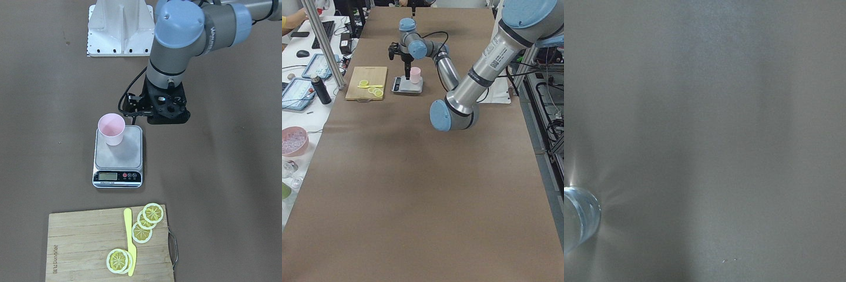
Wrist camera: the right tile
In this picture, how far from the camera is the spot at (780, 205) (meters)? 0.297 m
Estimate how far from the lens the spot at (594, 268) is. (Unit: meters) 0.296 m
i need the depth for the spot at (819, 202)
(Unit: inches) 11.7 in
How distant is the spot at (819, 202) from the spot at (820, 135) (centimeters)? 7.3 cm
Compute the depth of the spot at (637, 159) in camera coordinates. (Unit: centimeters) 29.7 cm
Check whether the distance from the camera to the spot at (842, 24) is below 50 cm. Yep
